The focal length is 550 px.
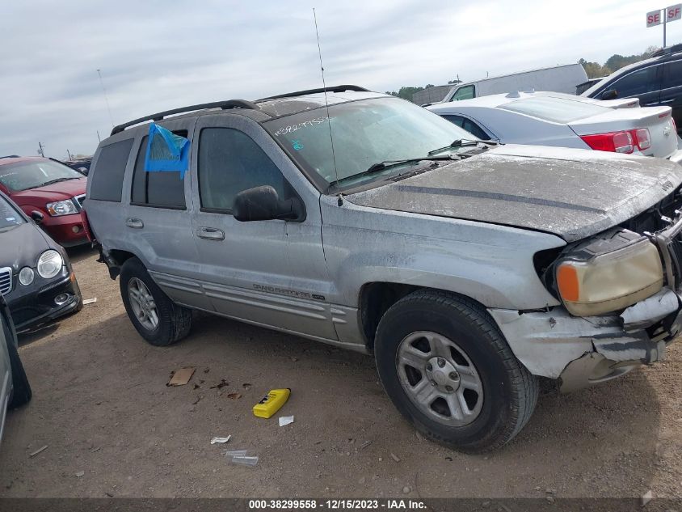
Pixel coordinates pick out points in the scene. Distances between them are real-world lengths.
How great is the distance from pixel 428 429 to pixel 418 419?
0.08 meters

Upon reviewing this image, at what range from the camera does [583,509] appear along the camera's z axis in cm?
237

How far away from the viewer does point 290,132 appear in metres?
3.50

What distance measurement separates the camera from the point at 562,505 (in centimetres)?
241

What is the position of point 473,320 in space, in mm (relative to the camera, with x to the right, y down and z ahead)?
(616, 300, 2535)

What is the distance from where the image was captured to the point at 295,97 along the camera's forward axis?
13.6 feet

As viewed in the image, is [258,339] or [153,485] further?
[258,339]

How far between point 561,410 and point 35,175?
10411 millimetres

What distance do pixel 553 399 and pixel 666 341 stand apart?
2.94ft

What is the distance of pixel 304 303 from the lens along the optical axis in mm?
3377

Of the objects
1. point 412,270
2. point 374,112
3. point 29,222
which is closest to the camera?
point 412,270

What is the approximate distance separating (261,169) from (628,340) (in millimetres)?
2269

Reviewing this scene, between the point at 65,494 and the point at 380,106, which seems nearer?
the point at 65,494

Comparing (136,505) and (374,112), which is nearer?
(136,505)

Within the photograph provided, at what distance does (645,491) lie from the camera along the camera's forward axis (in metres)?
2.40

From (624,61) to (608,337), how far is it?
54.2 meters

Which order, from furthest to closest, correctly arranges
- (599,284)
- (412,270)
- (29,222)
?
(29,222)
(412,270)
(599,284)

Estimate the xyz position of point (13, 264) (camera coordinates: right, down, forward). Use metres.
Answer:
(-3.34, 0.09, 5.58)

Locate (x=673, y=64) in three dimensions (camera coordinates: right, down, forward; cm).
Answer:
(526, -303, 864)

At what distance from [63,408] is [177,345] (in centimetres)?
109

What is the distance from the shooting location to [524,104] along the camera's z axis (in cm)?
591

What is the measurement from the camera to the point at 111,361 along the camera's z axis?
498 centimetres

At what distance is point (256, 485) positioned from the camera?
9.53ft
